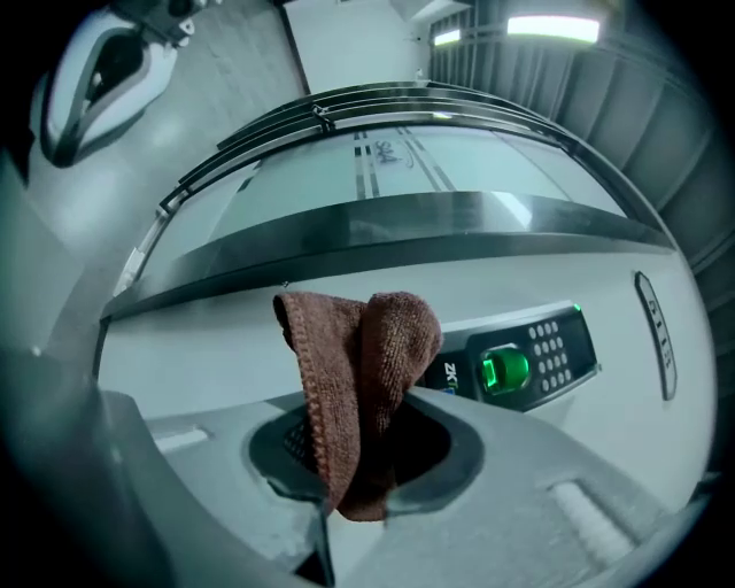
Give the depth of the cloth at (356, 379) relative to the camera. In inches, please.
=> Looks like 2.8 inches.
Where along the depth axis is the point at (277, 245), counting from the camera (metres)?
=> The point at (277, 245) sits about 0.182 metres away.
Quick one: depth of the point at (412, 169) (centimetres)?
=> 38.8 centimetres.
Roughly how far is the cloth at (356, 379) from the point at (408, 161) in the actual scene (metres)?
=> It's about 0.542 metres.
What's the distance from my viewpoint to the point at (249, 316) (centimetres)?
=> Close to 17.4 centimetres.
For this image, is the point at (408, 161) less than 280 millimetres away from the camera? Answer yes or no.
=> no
